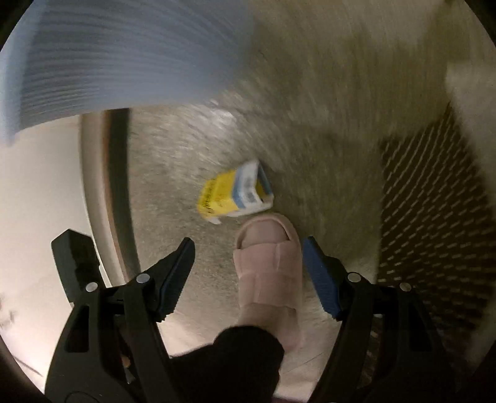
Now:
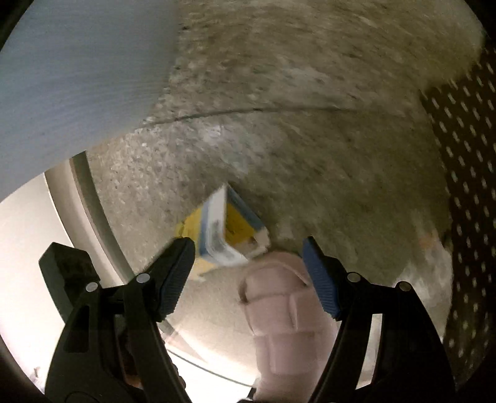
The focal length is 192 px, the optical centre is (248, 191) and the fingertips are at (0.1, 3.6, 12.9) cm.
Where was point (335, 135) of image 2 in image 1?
[329, 149]
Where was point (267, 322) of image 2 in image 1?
[257, 262]
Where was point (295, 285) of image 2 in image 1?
[282, 238]
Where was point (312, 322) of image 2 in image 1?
[288, 268]
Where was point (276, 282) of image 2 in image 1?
[270, 232]
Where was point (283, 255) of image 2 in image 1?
[279, 215]
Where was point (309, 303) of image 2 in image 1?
[290, 255]
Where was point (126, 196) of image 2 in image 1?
[163, 152]
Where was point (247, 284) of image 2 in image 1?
[247, 233]
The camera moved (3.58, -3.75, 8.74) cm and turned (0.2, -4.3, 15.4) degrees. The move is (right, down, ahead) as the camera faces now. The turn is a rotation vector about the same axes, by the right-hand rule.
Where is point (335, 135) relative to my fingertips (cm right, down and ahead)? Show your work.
Match in image 1: (329, 149)
Lens distortion: too large to triangulate
Depth by eye ≈ 11.2 cm
Right of the camera ≈ 5.7 cm
Down from the camera ≈ -3.6 cm
Offset = (right, down, depth) - fingertips = (5.7, -3.6, 11.2) - (0.1, 3.6, 12.9) = (5.6, -7.2, -1.7) cm
Between the fingers? no
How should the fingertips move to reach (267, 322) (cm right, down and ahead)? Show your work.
Match in image 1: (257, 262)
Lens distortion: too large to triangulate
Depth by eye ≈ 14.7 cm
Right of the camera ≈ 1.8 cm
Down from the camera ≈ 12.2 cm
Offset = (right, down, depth) - fingertips = (1.8, 12.2, 14.7) - (0.1, 3.6, 12.9) = (1.7, 8.6, 1.8) cm
Between the fingers? no
